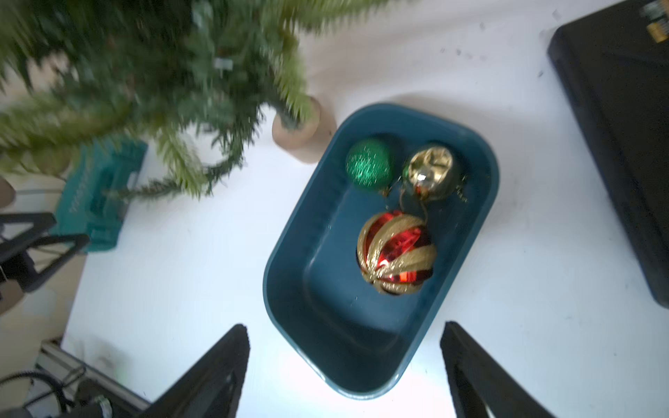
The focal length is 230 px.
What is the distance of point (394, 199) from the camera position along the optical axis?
0.283 meters

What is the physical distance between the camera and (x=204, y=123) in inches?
5.77

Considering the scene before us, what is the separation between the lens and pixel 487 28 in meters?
0.282

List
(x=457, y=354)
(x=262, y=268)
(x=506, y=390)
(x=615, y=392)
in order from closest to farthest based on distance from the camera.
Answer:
(x=506, y=390)
(x=457, y=354)
(x=615, y=392)
(x=262, y=268)

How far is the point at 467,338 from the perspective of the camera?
0.076 meters

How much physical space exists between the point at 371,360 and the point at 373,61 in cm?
36.2

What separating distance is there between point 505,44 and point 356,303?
12.96 inches

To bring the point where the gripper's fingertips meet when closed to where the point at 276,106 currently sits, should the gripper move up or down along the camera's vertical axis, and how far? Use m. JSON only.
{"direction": "up", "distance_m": 0.112}

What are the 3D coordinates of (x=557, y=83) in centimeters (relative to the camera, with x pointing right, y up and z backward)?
(22.5, 11.7, -24.0)

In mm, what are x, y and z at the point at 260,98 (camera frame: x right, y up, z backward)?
(-50, 64, -149)

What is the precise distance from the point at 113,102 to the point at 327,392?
1.013 ft

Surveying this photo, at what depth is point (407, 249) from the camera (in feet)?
0.679

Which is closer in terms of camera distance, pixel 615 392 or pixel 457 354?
pixel 457 354

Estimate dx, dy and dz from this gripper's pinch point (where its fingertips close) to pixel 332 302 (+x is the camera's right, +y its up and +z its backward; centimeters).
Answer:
(-0.9, -6.1, -19.3)

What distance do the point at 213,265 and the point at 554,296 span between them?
0.434 m

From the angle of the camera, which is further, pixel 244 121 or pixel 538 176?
pixel 538 176

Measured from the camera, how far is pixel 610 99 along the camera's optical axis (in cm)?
20.5

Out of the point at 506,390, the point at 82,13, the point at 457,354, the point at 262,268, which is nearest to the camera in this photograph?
the point at 506,390

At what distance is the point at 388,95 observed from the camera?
31.6 cm

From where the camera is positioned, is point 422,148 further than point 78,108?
Yes

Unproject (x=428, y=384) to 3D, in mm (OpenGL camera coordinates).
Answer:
(89, -166, -233)

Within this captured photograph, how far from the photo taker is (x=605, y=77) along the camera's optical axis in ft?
0.689

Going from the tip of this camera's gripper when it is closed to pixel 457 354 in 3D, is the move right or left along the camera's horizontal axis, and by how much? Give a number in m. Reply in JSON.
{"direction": "right", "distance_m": 0.040}

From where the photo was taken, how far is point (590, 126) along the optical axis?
20.6 centimetres

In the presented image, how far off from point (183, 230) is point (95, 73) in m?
0.369

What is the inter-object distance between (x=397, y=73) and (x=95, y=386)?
721 mm

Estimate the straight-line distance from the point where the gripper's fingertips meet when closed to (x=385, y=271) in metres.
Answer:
0.118
